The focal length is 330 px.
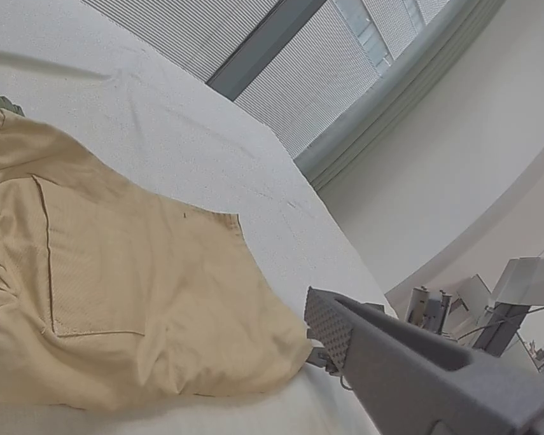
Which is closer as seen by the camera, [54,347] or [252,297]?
[54,347]

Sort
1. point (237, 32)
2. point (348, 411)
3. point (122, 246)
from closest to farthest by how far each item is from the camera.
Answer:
point (122, 246)
point (348, 411)
point (237, 32)

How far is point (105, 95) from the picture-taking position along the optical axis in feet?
1.611

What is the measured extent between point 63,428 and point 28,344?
0.096m

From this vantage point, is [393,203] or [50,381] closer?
[50,381]

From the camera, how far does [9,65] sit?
31.1 cm

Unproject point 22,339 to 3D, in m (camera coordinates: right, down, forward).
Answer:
(-0.114, 0.068, 0.131)

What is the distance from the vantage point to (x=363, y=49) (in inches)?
66.27

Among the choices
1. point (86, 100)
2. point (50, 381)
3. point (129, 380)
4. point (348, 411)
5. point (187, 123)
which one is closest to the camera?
point (50, 381)

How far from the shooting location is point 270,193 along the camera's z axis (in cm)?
91.7

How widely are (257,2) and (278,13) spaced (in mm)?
114

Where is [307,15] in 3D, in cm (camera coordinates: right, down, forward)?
(21.0, -85.4, 132.0)

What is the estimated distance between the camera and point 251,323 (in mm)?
413

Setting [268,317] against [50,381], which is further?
[268,317]

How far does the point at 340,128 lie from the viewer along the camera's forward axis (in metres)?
1.885

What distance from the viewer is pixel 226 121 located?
1085 millimetres

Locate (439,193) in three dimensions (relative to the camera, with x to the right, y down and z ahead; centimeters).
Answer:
(100.1, -10.5, 201.3)

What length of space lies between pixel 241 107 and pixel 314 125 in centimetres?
53.9

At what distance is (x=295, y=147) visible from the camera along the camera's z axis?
1.990 metres

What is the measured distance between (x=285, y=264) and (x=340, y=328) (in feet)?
1.916

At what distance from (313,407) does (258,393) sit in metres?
0.115

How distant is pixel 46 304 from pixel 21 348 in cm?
3.8

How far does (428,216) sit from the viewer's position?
2.027 metres
